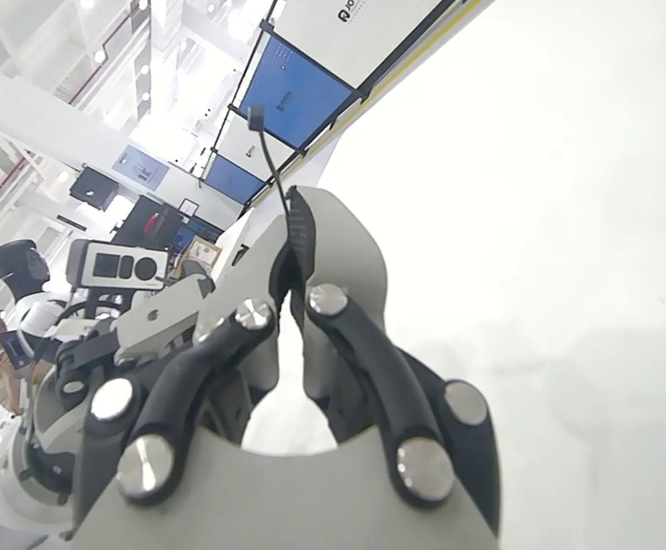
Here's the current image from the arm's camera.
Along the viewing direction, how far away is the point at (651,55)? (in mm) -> 189
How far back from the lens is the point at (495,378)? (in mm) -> 203
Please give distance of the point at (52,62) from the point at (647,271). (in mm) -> 5470
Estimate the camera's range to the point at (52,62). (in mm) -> 3631
